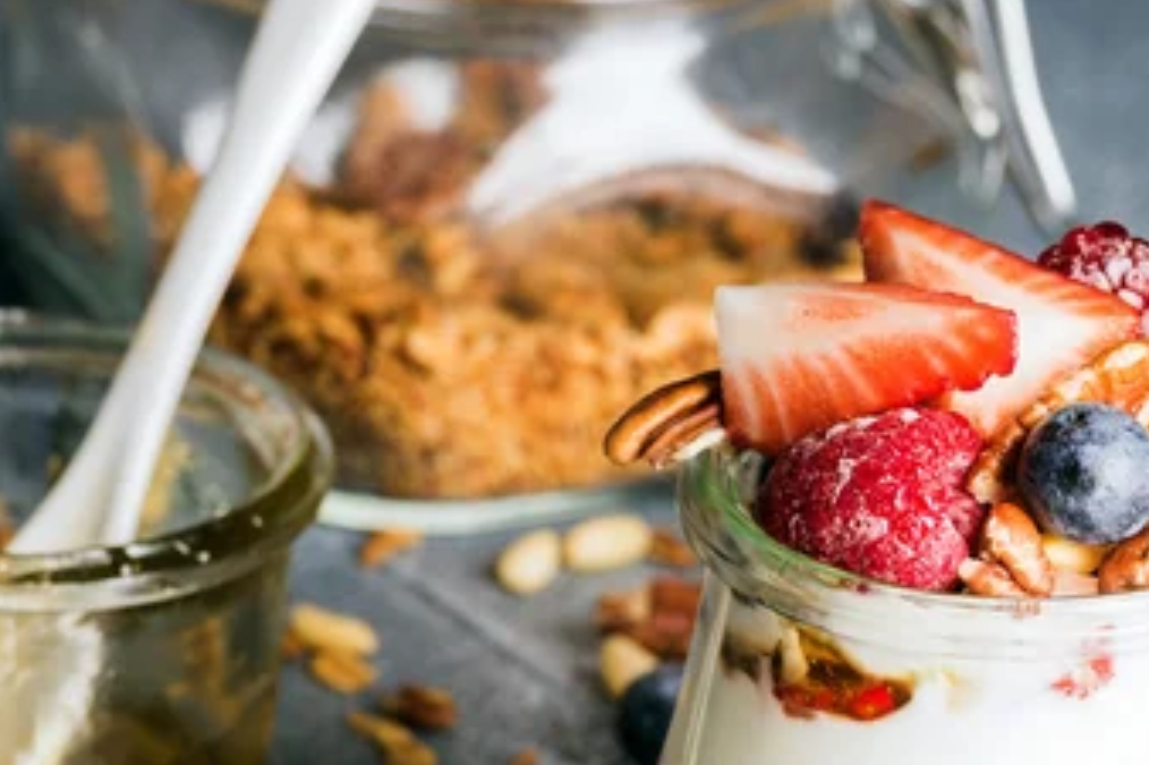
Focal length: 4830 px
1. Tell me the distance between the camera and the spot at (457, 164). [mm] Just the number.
668
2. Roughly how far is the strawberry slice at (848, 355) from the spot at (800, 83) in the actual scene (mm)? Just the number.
215
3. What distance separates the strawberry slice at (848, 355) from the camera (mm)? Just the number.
490
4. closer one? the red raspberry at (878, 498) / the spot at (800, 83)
red raspberry at (878, 498)
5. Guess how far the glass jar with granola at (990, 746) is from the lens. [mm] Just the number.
486
